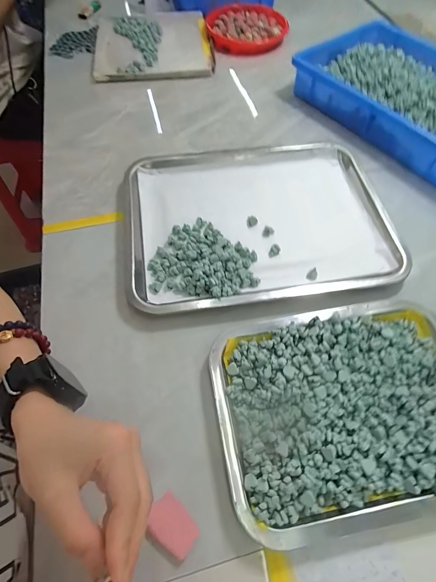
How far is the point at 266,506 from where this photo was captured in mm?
249

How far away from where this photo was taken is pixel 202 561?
0.249 meters

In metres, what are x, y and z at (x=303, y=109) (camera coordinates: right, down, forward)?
(0.163, -0.344, 0.571)

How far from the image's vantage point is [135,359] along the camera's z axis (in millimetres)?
330

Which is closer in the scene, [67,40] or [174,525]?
[174,525]

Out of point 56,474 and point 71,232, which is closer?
point 56,474

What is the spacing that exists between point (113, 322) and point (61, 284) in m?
0.092

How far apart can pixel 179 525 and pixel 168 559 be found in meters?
0.024

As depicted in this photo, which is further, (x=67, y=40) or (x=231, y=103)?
(x=67, y=40)

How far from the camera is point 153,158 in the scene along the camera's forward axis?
0.461 m

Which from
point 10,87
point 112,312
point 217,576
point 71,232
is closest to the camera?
point 217,576

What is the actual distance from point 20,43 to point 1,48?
0.090 meters

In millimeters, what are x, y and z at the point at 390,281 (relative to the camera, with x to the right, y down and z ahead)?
(209, -11, 365)

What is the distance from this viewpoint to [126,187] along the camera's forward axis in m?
0.445

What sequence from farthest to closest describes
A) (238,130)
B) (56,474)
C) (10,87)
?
(10,87) → (238,130) → (56,474)

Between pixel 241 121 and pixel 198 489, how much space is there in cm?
55.8

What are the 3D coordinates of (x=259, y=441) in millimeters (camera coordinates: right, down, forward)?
(38, 137, 272)

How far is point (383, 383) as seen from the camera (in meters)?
0.308

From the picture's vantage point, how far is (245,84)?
605 millimetres

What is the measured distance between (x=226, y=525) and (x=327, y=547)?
8.5cm

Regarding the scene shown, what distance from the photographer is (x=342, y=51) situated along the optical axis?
620mm

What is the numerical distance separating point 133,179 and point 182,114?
0.198 metres

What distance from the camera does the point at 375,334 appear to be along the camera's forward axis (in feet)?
1.060
